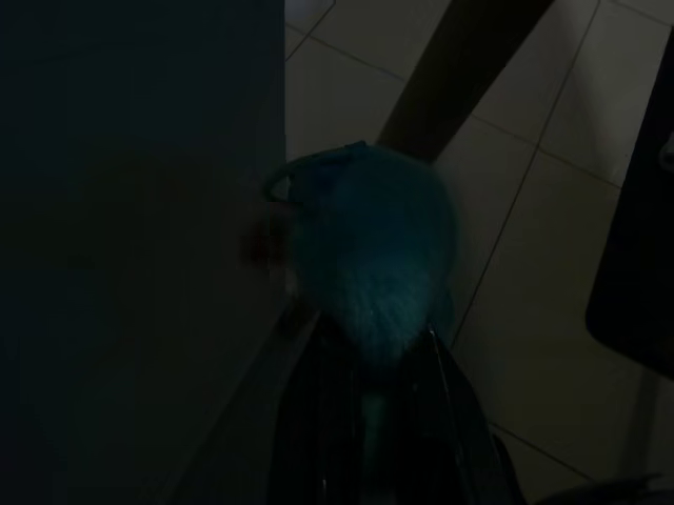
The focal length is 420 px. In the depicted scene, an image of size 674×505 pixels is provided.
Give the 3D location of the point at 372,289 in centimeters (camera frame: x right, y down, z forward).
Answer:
(0.7, 0.7, 8.0)

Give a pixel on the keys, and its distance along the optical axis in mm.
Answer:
[375, 236], 83 mm

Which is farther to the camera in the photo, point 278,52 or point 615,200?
point 615,200

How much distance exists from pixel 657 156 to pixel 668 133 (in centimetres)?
8.1

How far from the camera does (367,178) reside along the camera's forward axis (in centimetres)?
8.9

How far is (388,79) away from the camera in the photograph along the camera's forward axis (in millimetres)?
886

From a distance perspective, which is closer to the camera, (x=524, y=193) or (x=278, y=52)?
(x=278, y=52)

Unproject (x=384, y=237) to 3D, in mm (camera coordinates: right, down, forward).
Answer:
(9, -3, 83)

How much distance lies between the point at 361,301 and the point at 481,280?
73.4cm

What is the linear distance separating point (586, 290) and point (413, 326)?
845 mm

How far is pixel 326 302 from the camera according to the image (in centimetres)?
8.4

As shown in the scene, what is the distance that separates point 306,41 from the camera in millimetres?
894

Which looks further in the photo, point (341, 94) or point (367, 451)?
point (341, 94)

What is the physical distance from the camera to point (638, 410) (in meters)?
0.738

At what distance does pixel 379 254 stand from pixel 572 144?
3.189ft

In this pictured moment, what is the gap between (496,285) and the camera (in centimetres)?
76.6

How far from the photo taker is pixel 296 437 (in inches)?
2.75

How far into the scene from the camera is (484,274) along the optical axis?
77.0cm
